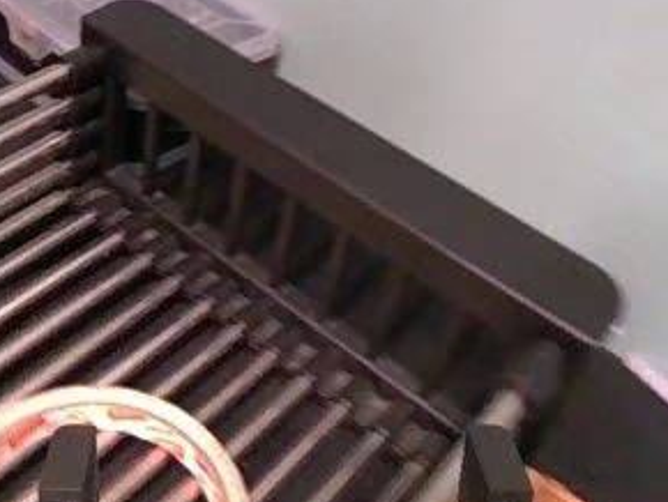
In this picture, how far from the camera is the spot at pixel <178, 415>?
[1] 0.170 m
[2] 0.477 m
[3] 0.285 m
[4] 0.801 m
-> 3
Do you think the spot at pixel <657, 63> or the spot at pixel <238, 19> is closer to the camera?
[1] the spot at pixel <238, 19>
[2] the spot at pixel <657, 63>
-> 2
Of the spot at pixel <213, 447> and the spot at pixel <625, 337>, which one is farther from the camera?
[1] the spot at pixel <625, 337>
[2] the spot at pixel <213, 447>
-> 1
depth from camera for the spot at pixel <160, 286>
[1] 0.342 m
[2] 0.603 m
-> 1
How far away does the spot at pixel <424, 102> sit from the point where this was shot?
[1] 0.626 m
[2] 0.238 m
[3] 0.386 m
[4] 1.017 m
-> 3
